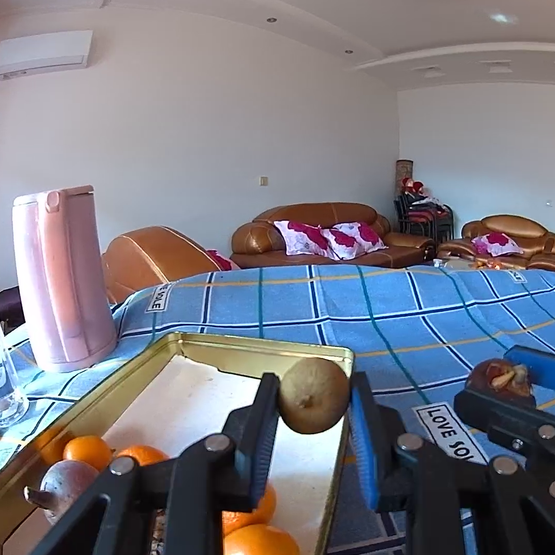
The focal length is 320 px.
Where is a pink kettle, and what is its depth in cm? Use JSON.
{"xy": [60, 275], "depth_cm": 24.7}
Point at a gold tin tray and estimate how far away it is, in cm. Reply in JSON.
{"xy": [245, 345], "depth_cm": 30.2}
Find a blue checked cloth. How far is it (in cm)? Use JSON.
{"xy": [426, 311], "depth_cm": 44.8}
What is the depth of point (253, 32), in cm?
225.5
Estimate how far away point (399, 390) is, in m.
0.30
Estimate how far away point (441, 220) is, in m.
3.81
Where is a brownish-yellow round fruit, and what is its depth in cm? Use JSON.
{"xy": [314, 395], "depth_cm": 10.3}
